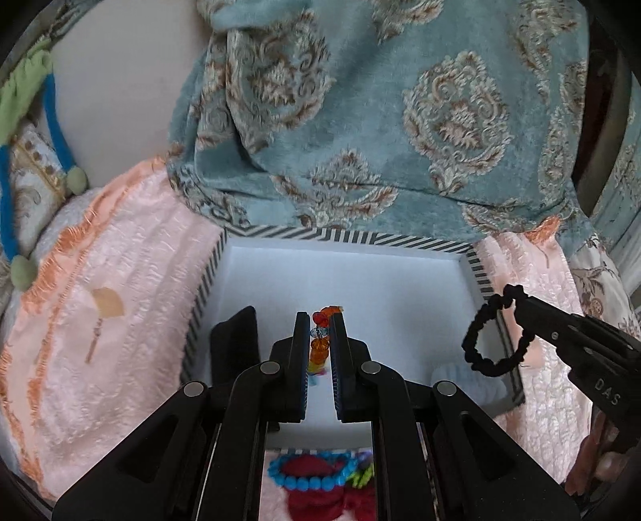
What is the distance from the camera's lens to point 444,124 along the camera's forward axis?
0.31m

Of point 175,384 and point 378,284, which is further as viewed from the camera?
point 378,284

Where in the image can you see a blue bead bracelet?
(313, 475)

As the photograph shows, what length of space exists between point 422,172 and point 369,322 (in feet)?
0.84

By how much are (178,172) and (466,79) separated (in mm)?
491

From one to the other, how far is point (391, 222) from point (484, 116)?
263 millimetres

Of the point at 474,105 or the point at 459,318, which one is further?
the point at 474,105

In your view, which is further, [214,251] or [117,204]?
[117,204]

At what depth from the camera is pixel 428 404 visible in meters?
0.06

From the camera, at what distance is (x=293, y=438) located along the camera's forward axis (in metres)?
0.17

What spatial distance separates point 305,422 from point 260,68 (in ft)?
1.42

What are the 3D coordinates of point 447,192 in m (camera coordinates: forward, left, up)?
(0.364, -0.220, 0.120)

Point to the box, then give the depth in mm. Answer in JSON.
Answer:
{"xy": [348, 237], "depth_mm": 293}

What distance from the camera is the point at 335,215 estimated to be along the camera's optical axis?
0.35m

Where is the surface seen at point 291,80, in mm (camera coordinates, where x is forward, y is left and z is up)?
(299, 40, 277)

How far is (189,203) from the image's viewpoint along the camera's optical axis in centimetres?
32.5

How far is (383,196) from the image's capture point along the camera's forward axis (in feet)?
1.17

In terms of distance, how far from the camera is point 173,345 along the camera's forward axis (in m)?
0.20

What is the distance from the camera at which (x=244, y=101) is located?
10.89 inches
